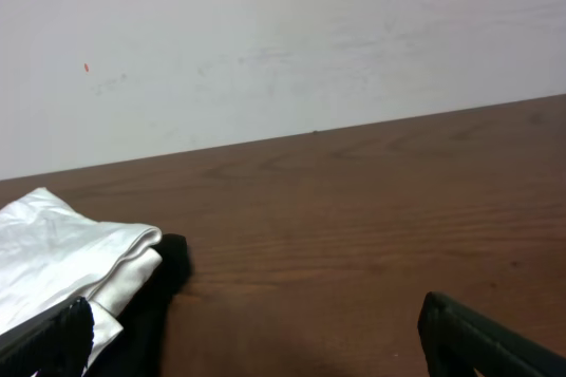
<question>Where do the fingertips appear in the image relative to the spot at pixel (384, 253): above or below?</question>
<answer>Below.</answer>
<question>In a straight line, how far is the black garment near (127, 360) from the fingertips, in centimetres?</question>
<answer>17.9 cm.</answer>
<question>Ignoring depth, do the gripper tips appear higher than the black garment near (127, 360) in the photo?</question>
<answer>Yes.</answer>
